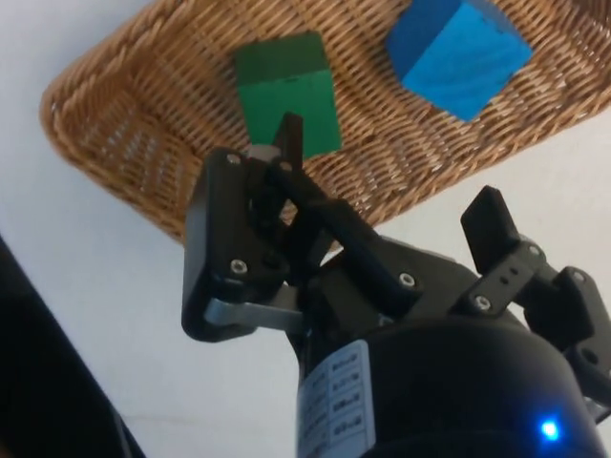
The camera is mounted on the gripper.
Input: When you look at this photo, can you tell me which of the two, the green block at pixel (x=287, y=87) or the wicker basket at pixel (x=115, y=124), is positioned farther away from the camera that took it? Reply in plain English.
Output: Given the green block at pixel (x=287, y=87) and the wicker basket at pixel (x=115, y=124), the farther one from the lens is the wicker basket.
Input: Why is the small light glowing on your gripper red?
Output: The small glowing light on my gripper is blue, not red.
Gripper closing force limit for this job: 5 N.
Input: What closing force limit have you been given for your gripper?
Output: 5 N.
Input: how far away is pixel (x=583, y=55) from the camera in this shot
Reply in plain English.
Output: In this image, the depth of pixel (x=583, y=55) is roughly 0.328 m.
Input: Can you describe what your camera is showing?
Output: My black gripper is over a white surface beside a woven basket that holds a green block and a blue block.
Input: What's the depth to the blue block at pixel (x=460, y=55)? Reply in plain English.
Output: From where the picture was taken, the blue block at pixel (x=460, y=55) is about 0.289 m away.
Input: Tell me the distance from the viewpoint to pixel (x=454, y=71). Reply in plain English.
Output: The image puts pixel (x=454, y=71) at a depth of 0.295 m.
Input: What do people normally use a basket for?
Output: Holding or carrying things.
